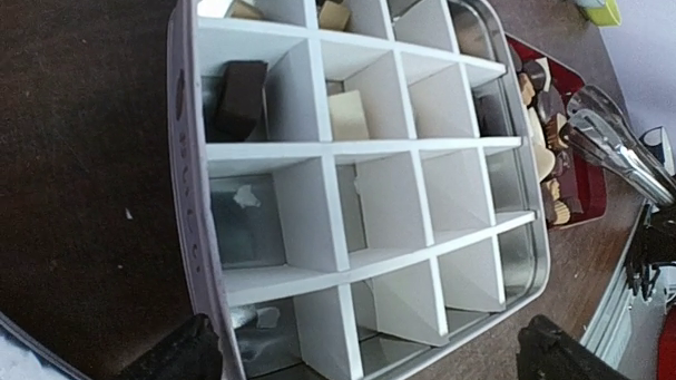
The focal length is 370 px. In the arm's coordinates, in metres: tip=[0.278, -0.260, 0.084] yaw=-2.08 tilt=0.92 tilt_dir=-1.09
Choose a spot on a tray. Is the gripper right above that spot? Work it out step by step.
Tray: pixel (352, 264)
Going straight down, the gripper lands at: (270, 307)
Offset right in the image ≈ 0.017 m
Offset up in the image ≈ 0.021 m
Image right, in the arm's axes = (cos(yaw), sin(yaw)) = (cos(-2.08), sin(-2.08)) = (-0.487, -0.873)
Image up, in the arm's axes = (-sin(yaw), cos(yaw)) = (0.873, -0.487)
Move = offset right × image right + offset up × image up = 0.017 × (-0.487, -0.873) + 0.021 × (0.873, -0.487) = (0.010, -0.025) m
New position = tip + move = (0.278, -0.260) + (0.010, -0.025) = (0.288, -0.285) m
Length of the move = √(0.010² + (-0.025)²) = 0.027 m
Lined up (within 0.02 m)? 0.027 ≥ 0.02, so no
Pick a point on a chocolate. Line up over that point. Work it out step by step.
Chocolate: pixel (238, 110)
Going straight down, the gripper lands at: (270, 307)
Offset right in the image ≈ -0.027 m
Offset up in the image ≈ 0.078 m
Image right, in the arm's axes = (cos(yaw), sin(yaw)) = (cos(-2.08), sin(-2.08)) = (-0.487, -0.873)
Image up, in the arm's axes = (-sin(yaw), cos(yaw)) = (0.873, -0.487)
Move = offset right × image right + offset up × image up = -0.027 × (-0.487, -0.873) + 0.078 × (0.873, -0.487) = (0.081, -0.014) m
New position = tip + move = (0.278, -0.260) + (0.081, -0.014) = (0.359, -0.274) m
Length of the move = √(0.081² + (-0.014)²) = 0.082 m
Already lined up (within 0.02 m)? 0.082 ≥ 0.02, so no
